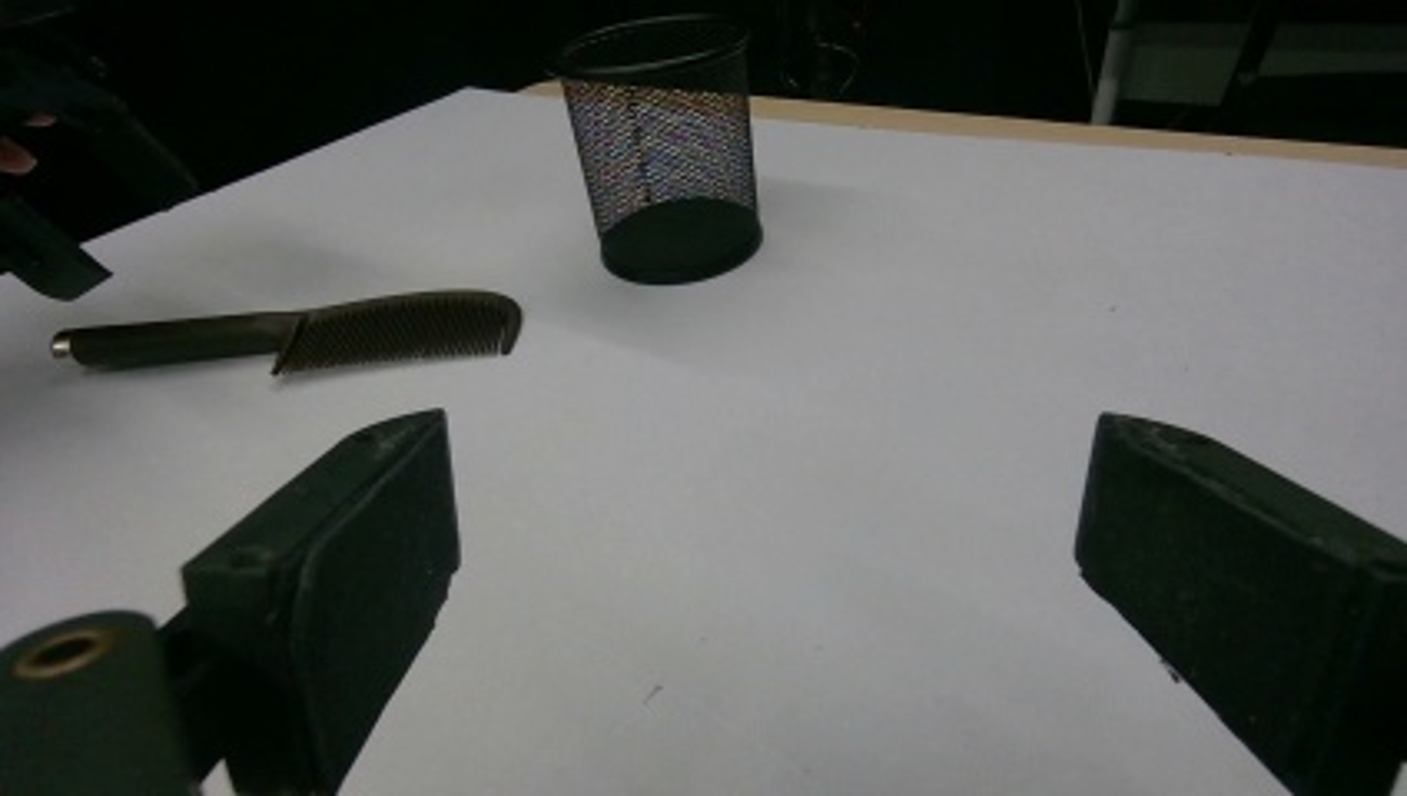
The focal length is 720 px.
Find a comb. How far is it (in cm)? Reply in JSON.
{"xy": [313, 336], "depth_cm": 33.0}
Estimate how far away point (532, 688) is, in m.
0.188
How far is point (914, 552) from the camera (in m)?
0.206
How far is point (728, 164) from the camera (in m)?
0.316
